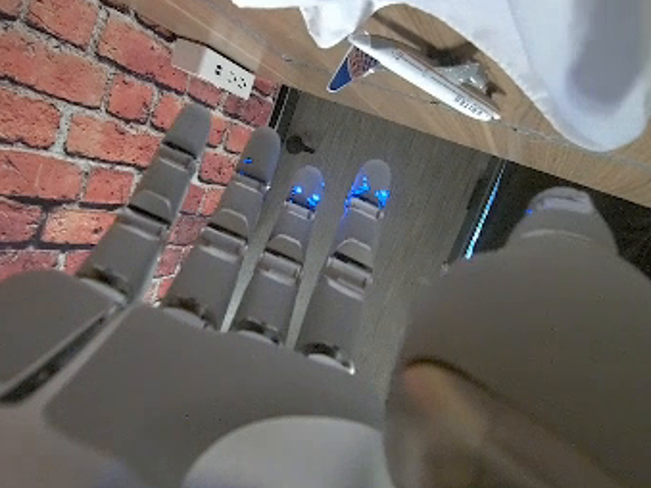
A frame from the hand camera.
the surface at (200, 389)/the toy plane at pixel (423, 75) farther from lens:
The toy plane at pixel (423, 75).
